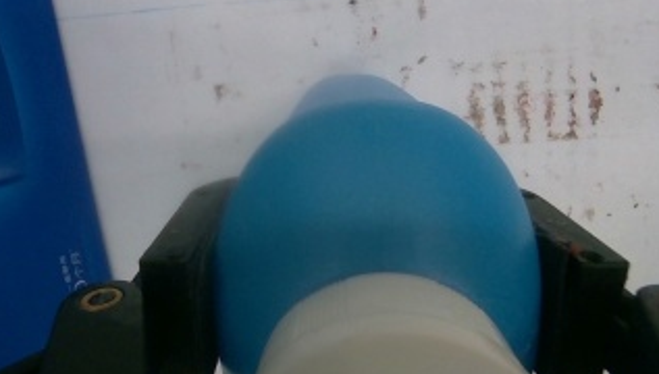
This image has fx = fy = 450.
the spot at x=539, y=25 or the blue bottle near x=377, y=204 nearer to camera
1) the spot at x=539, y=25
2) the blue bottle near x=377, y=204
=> 2) the blue bottle near x=377, y=204
